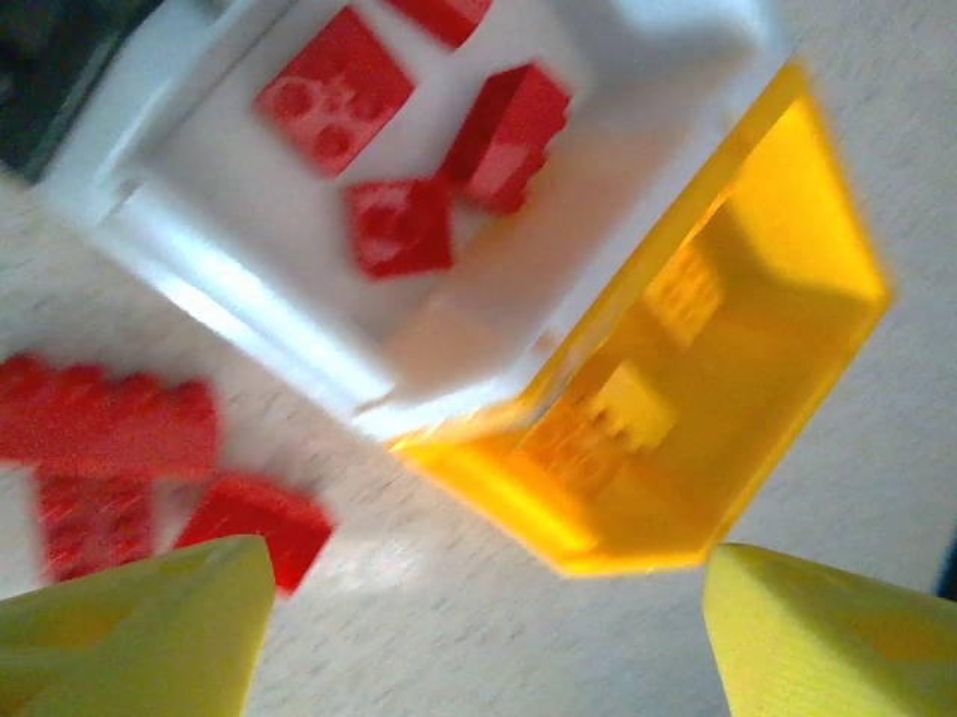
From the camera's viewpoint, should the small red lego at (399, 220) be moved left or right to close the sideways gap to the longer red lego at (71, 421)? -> Left.
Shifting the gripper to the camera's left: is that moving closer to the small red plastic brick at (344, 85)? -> Yes.
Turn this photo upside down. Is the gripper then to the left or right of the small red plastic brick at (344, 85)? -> Left.
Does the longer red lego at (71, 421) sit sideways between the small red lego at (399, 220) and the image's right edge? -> No.
